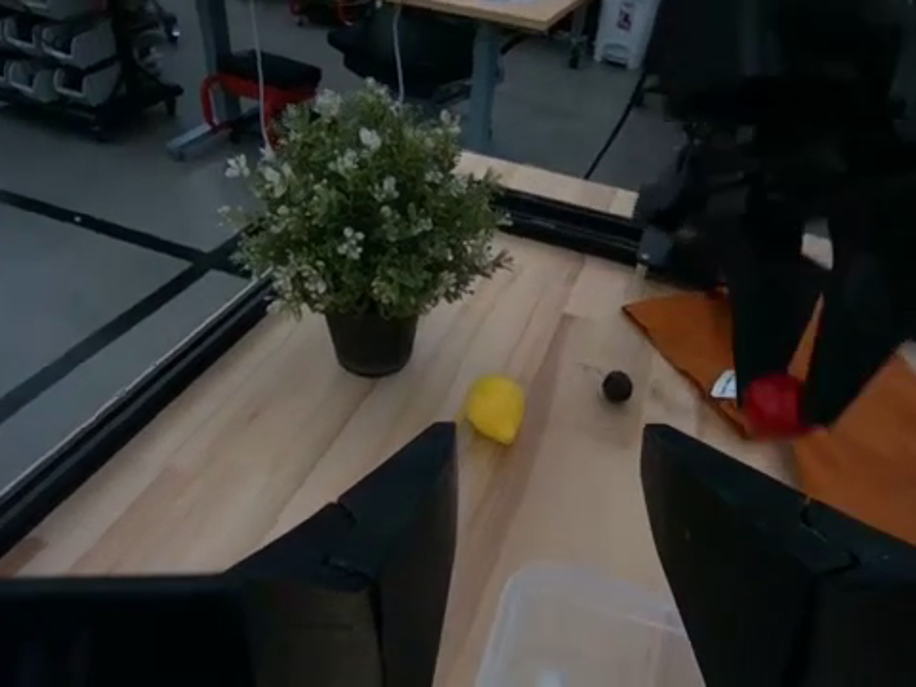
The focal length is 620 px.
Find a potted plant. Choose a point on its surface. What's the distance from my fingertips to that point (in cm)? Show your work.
Where the fingertips would meet: pixel (554, 457), depth ~ 11.0 cm
Potted plant: pixel (367, 228), depth ~ 39.8 cm
Ahead = object depth - fingertip depth = 39.8 - 11.0 = 28.8 cm
Right of the fingertips ~ -9.4 cm
Down from the fingertips ~ -9.7 cm
Distance = sqrt(ahead**2 + right**2 + down**2) = sqrt(28.8**2 + (-9.4)**2 + (-9.7)**2) = 31.8 cm
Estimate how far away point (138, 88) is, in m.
2.880
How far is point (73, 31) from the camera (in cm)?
253.8
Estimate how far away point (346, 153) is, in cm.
39.0
